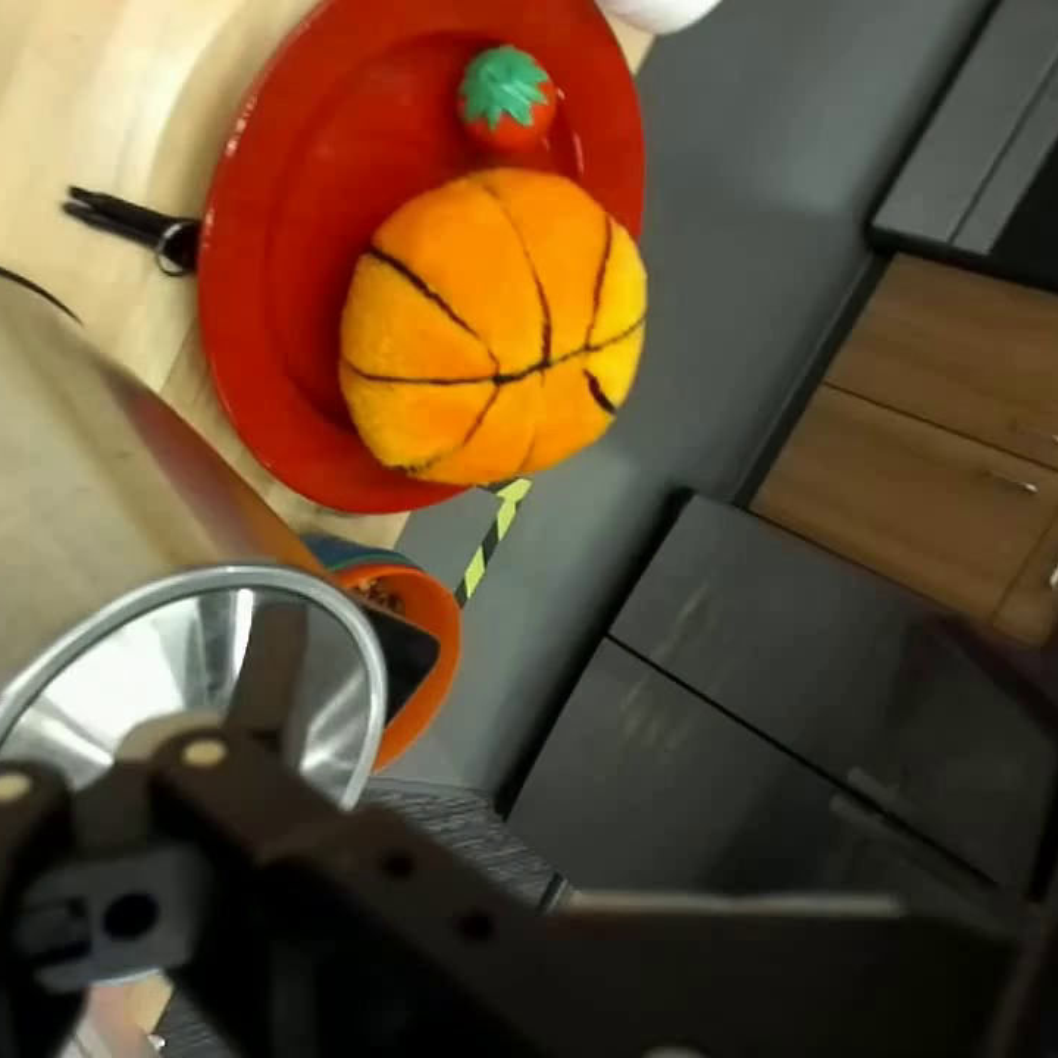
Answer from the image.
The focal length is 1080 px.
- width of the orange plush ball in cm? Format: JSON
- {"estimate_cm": 13.4}
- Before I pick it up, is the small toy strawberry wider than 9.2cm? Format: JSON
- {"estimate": false}
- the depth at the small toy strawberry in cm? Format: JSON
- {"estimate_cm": 46.8}
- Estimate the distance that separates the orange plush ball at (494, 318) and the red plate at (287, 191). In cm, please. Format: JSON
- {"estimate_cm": 10.4}
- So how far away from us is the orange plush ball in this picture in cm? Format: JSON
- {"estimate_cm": 43.5}
